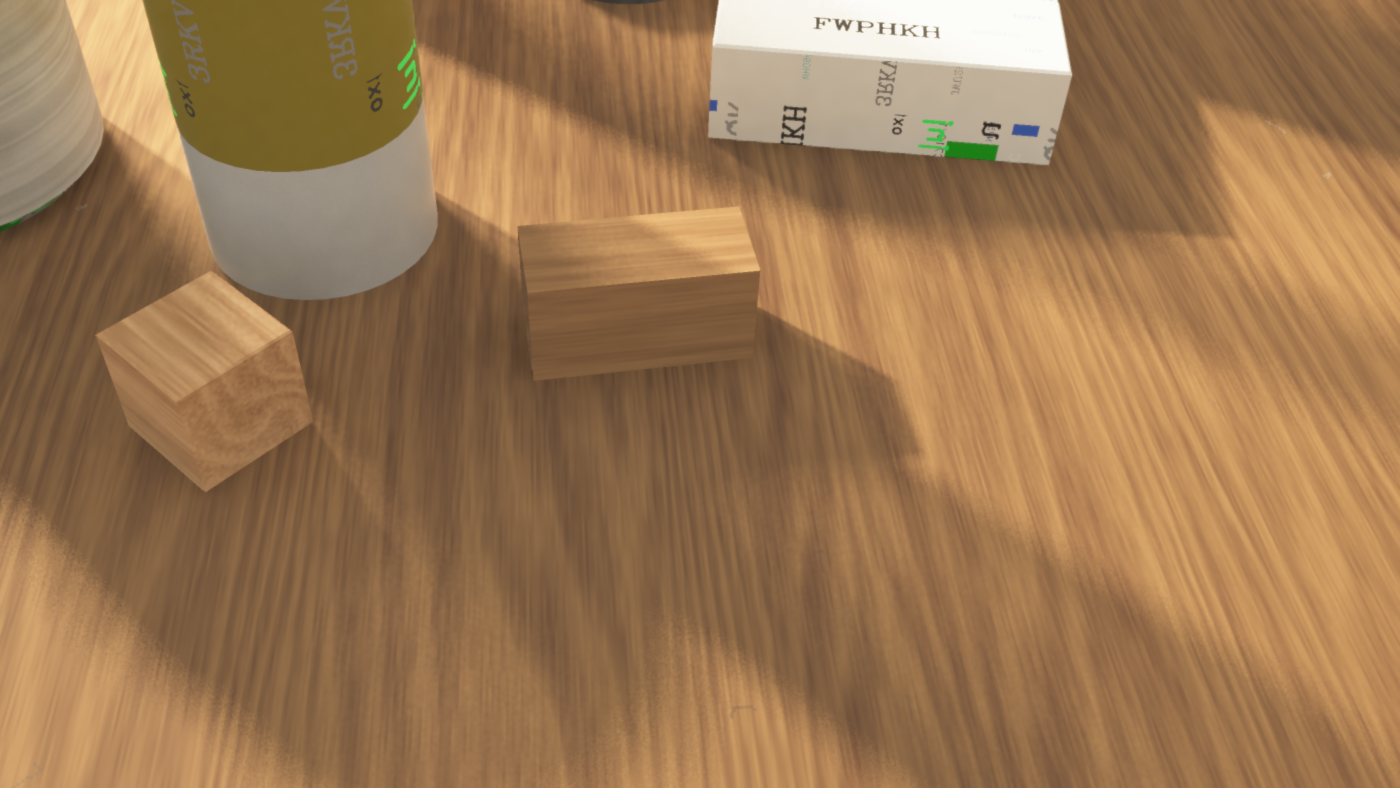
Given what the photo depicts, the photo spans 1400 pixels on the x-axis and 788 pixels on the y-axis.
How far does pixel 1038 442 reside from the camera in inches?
13.13

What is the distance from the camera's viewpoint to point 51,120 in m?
0.36

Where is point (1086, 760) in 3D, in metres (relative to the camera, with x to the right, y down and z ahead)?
(0.075, 0.071, 0.274)

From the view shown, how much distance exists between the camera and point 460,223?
15.08 inches

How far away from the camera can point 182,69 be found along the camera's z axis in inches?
12.50

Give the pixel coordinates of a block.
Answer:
(638,292)

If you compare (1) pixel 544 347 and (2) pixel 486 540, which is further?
(1) pixel 544 347

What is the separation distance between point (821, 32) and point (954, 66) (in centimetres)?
3.9

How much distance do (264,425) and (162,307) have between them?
3.4 cm

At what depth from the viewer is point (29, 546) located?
0.989ft

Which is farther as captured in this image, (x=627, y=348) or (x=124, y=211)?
(x=124, y=211)

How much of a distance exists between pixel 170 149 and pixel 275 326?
122 millimetres

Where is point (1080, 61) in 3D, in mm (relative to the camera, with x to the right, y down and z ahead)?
(121, -106, 452)

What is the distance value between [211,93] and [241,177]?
2.3 cm

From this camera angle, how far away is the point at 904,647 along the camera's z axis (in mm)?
291

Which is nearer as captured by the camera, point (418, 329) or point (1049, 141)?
point (418, 329)

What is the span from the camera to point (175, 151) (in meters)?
0.40

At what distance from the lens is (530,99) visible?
1.396ft
